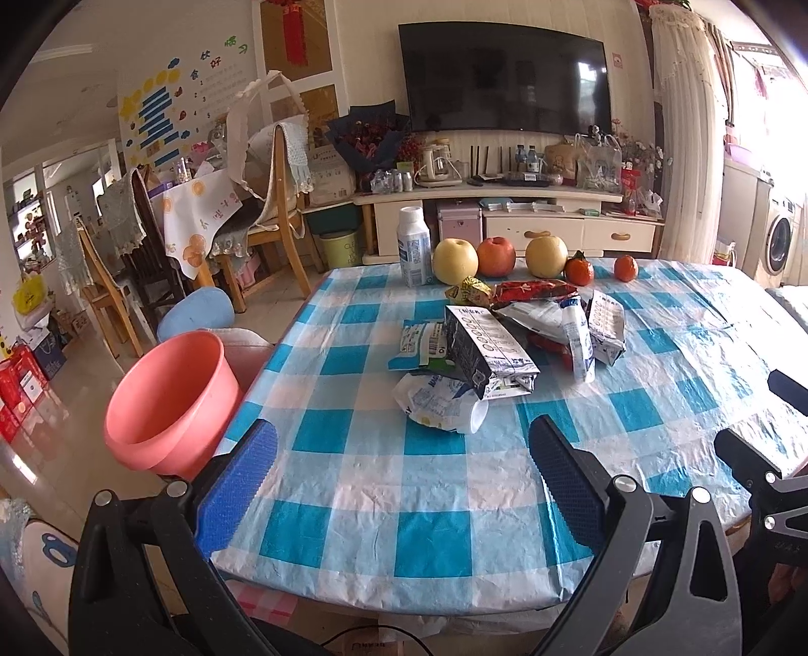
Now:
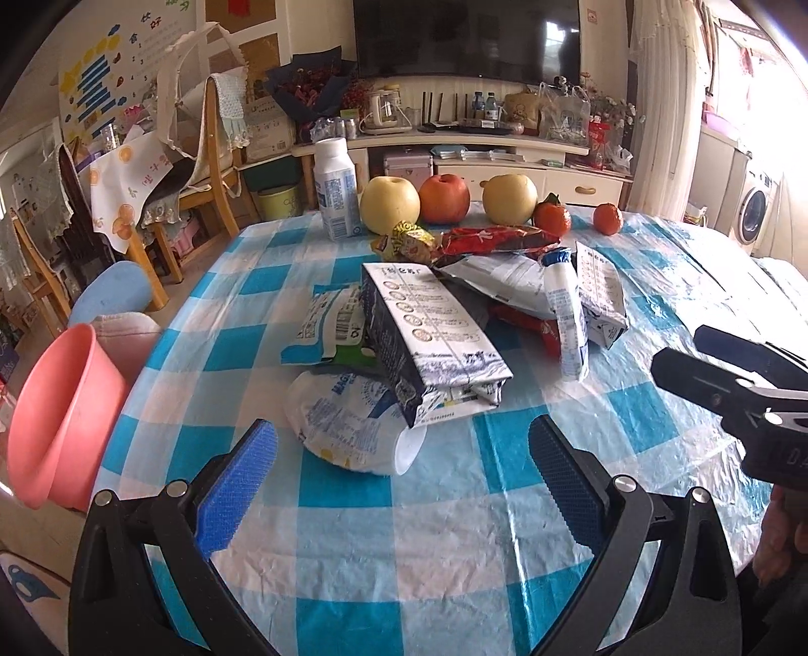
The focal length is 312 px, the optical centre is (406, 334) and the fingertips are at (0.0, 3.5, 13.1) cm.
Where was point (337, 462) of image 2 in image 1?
[432, 425]
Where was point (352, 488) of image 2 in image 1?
[440, 443]
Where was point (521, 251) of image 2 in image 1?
[551, 298]
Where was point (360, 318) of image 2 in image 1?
[444, 341]
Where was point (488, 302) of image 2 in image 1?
[527, 333]
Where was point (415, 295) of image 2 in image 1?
[481, 326]
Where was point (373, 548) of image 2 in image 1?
[453, 478]
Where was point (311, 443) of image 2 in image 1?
[415, 414]
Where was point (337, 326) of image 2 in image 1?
[429, 345]
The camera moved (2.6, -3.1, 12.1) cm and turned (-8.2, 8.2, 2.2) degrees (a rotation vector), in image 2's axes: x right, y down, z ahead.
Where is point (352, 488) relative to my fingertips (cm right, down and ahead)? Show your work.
Match in image 1: (440, 443)
Lens distortion: too large to triangulate
Estimated depth ≈ 16.6 cm
Right of the camera ≈ -3.2 cm
Down from the camera ≈ 9.1 cm
From the fingertips = (right, down, depth) − fingertips = (-3.2, 9.1, 16.6) − (0.0, 3.5, 13.1) = (-3.2, 5.6, 3.5) cm
Between the fingers? no
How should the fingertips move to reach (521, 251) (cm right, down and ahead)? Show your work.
Match in image 1: (551, 298)
Lens distortion: too large to triangulate
Estimated depth ≈ 27.0 cm
Right of the camera ≈ 10.8 cm
Down from the camera ≈ -7.7 cm
From the fingertips = (right, down, depth) − fingertips = (10.8, -7.7, 27.0) − (0.0, 3.5, 13.1) = (10.8, -11.2, 13.9) cm
Between the fingers? no
